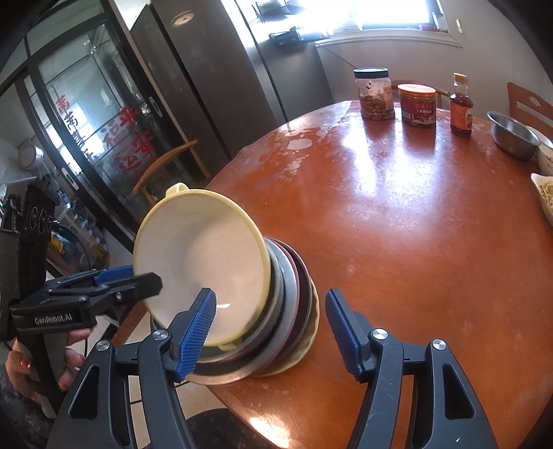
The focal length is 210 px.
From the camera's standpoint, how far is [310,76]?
3.151 ft

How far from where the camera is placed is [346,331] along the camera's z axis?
81 millimetres

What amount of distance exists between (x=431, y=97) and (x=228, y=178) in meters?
0.522

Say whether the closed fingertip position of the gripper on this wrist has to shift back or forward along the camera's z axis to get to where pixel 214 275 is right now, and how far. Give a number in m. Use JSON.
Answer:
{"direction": "forward", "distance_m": 0.027}

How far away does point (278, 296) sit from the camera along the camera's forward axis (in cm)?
14.4

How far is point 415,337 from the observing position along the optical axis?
0.149 meters

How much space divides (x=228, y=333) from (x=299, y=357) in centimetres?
6.7

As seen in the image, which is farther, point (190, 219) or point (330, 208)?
point (330, 208)

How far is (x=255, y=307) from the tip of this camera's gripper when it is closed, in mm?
18

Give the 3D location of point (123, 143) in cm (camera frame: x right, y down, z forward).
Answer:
(-111.3, -69.4, 119.5)

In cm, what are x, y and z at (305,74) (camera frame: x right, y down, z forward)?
(18.0, -89.2, 92.1)

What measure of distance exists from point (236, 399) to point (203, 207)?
0.608ft

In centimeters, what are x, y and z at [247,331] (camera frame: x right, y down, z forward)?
(-1.7, 6.5, 13.4)

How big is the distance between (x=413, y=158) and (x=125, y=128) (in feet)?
5.680

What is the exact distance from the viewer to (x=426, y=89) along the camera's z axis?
315 mm

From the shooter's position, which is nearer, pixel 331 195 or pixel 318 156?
pixel 331 195

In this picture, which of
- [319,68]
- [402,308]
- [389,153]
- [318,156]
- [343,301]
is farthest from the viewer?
[319,68]

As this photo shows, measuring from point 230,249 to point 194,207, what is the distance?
0.133 feet

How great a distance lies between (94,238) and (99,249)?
0.696 feet

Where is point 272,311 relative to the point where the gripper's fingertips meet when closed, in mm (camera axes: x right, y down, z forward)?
(-1, 15, 9)

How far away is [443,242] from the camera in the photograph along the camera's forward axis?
0.637 ft

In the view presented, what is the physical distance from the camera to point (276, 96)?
82.9cm

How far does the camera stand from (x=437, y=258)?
187mm

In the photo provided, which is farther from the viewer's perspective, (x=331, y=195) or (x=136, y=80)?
(x=136, y=80)

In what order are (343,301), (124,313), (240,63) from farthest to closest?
(124,313) → (240,63) → (343,301)

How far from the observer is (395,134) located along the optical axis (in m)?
0.379

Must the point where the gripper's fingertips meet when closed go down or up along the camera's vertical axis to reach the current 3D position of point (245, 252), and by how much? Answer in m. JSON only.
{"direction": "up", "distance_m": 0.025}
